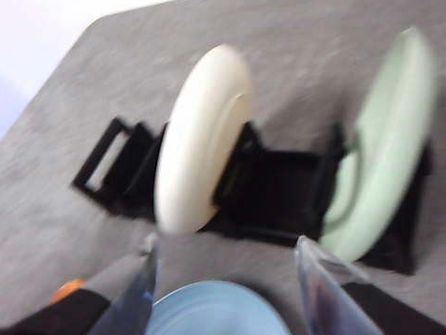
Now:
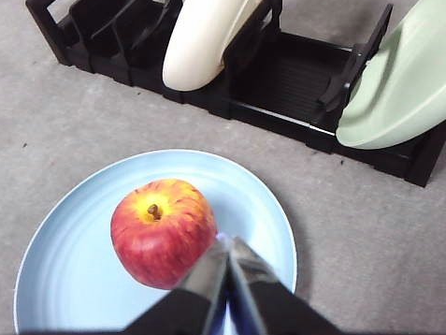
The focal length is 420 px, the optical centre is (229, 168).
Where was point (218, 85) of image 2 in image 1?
[220, 217]
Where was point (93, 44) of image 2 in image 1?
[129, 195]
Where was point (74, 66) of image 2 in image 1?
[120, 216]
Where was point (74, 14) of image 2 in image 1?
[105, 185]
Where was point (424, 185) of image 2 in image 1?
[413, 274]
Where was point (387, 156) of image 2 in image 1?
[368, 255]
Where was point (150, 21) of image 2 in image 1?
hidden
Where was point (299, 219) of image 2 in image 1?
[306, 327]
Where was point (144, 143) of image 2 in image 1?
[177, 276]
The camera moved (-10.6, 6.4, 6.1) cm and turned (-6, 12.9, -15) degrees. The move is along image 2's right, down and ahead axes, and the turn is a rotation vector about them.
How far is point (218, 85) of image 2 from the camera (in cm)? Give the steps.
In image 1: (220, 217)
Lens distortion: small
With the camera's turn undone = (220, 217) rotated by (6, -12.9, 15) degrees = (118, 157)
Shift in x = 118 - 218 = -100 px
Pixels from centre = 118 - 229 = -111 px
Depth = (focal length * move right - pixels from centre * move ahead) / shift = (420 * (-10.6) - (-111) * 6.1) / (-100) = (-4452 - (-677.1)) / (-100) = -3774.9 / (-100) = 37.7 cm
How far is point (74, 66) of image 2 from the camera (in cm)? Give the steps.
In image 1: (120, 216)
Lens distortion: small
With the camera's turn undone = (120, 216) rotated by (6, -12.9, 15) degrees = (8, 129)
Shift in x = 8 - 74 = -66 px
Pixels from centre = 8 - 229 = -221 px
Depth = (focal length * move right - pixels from centre * move ahead) / shift = (420 * (-10.6) - (-221) * 6.1) / (-66) = (-4452 - (-1348.1)) / (-66) = -3103.9 / (-66) = 47.0 cm
